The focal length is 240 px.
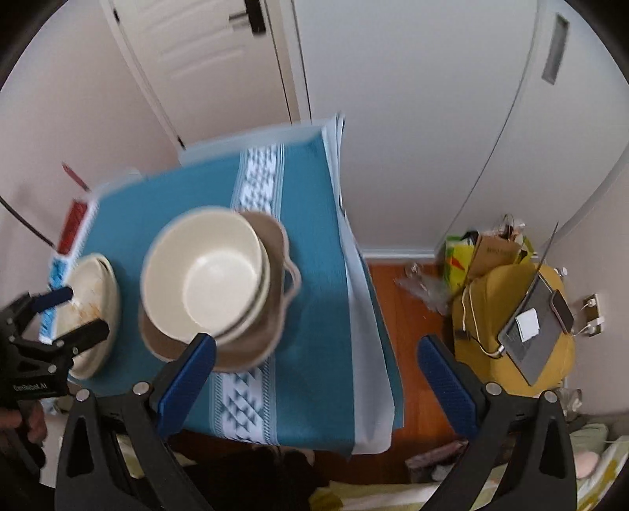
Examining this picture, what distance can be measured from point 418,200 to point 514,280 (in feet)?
1.310

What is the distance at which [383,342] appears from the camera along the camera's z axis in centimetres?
21.0

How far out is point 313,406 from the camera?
203 mm

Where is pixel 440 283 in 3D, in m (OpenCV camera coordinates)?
(0.528, 0.066, 0.919)

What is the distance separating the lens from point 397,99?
1.308ft

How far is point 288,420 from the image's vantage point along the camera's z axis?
7.82 inches

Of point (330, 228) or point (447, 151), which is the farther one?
point (447, 151)

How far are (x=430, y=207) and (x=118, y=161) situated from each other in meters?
1.445

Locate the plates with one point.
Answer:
(98,299)

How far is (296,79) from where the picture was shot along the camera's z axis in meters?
0.369

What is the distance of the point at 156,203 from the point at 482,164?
0.769m

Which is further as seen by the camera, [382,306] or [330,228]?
[382,306]

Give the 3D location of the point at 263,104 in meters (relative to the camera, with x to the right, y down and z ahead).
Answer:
(-0.280, -0.889, 1.083)

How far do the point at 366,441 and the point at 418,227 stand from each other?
795 millimetres

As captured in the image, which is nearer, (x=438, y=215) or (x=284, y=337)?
(x=284, y=337)

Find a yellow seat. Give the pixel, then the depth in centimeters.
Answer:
(490, 304), 54.3 centimeters

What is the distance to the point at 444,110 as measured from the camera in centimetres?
39.3

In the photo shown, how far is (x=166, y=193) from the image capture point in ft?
1.150

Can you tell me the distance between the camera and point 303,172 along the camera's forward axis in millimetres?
323
